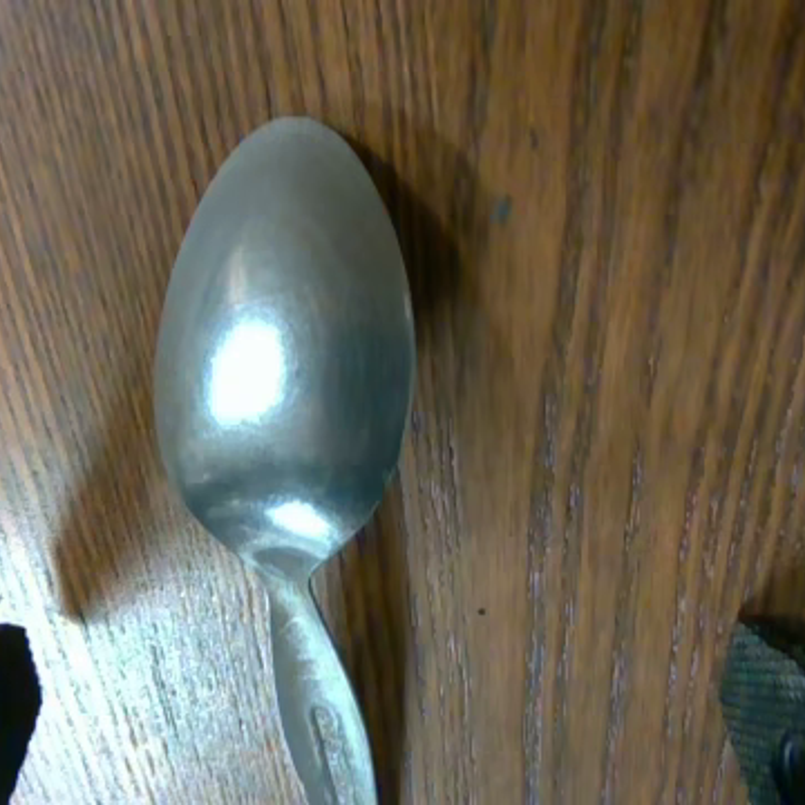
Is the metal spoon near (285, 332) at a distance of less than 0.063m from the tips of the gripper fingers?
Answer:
Yes
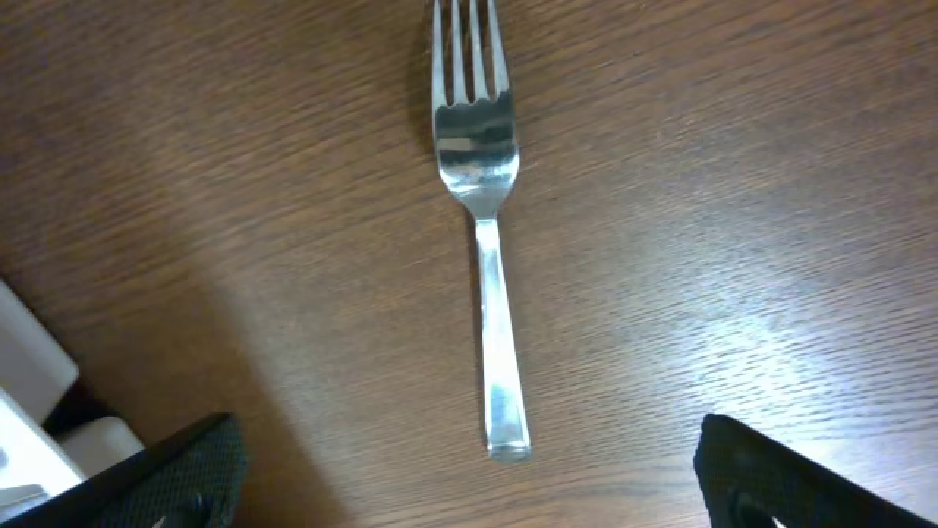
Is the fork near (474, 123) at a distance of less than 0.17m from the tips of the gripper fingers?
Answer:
Yes
